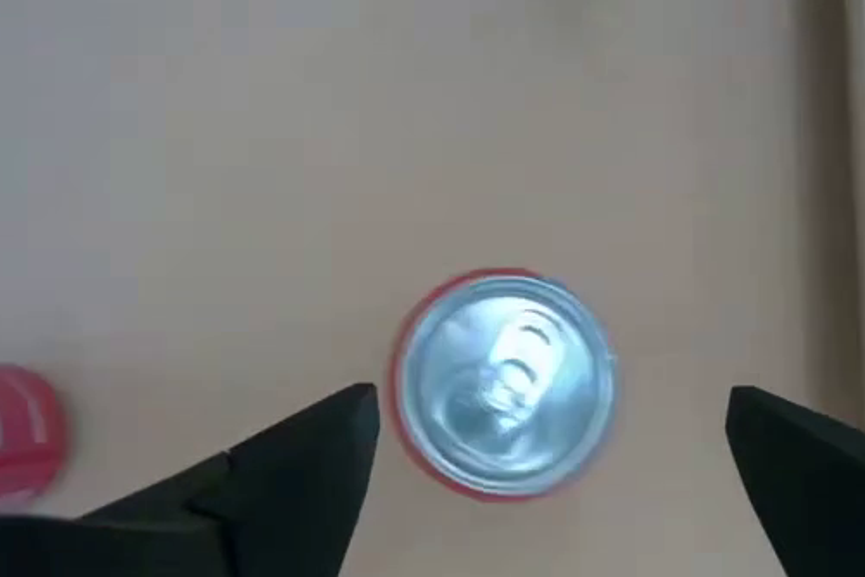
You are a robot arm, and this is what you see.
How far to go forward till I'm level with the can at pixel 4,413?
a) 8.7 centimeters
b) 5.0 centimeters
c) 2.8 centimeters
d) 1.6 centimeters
a
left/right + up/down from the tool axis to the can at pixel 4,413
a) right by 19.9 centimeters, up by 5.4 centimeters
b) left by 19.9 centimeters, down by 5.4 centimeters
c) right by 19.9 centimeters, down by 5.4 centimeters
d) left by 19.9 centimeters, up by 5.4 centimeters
b
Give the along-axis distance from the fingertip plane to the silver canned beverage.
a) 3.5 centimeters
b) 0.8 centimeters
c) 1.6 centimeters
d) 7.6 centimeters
a
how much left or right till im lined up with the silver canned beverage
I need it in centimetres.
Left by 1.0 centimeters
